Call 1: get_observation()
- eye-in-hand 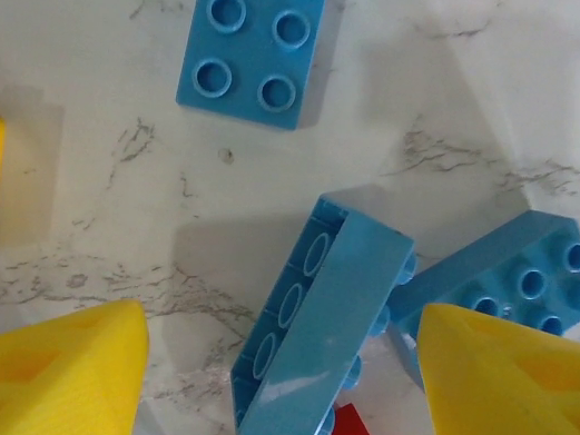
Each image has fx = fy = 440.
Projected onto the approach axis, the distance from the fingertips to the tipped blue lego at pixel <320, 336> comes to 0.7 cm.
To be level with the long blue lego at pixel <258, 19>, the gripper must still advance 4.5 cm.
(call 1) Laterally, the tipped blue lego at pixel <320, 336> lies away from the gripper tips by 0.9 cm to the right.
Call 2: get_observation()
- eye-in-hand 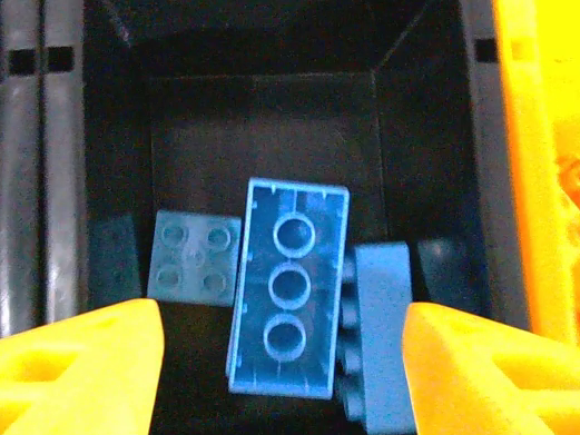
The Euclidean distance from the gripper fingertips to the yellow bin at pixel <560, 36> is 15.7 cm.
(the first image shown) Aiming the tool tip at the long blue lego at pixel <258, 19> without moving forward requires 0.7 cm to the left and 5.7 cm up.
